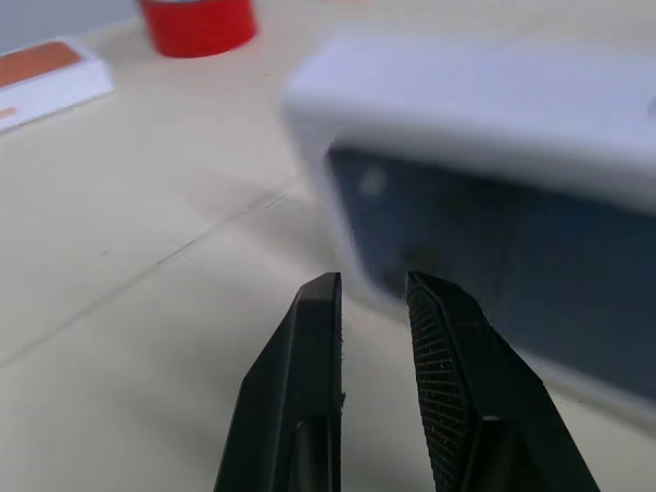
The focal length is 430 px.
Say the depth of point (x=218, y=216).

23.3 centimeters

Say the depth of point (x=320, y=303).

8.0 centimeters

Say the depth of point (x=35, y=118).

32.4 centimeters

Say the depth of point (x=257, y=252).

21.2 centimeters

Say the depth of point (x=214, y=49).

38.2 centimeters

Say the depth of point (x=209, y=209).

23.8 centimeters

